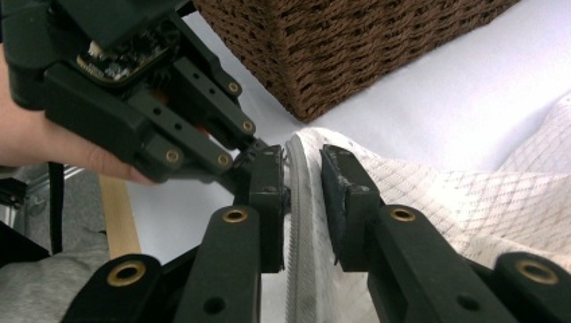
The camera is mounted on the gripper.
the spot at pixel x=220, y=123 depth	15.0cm.
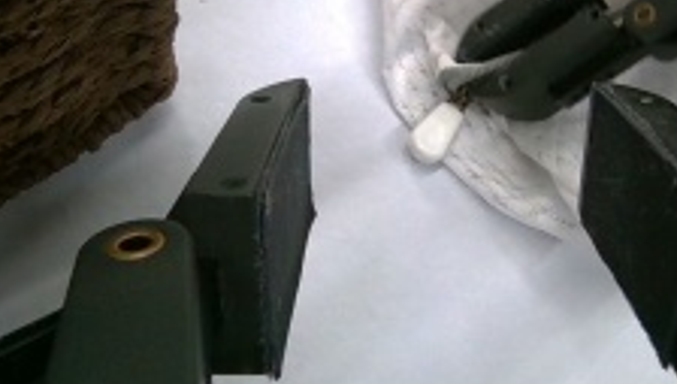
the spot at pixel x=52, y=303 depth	14.2cm.
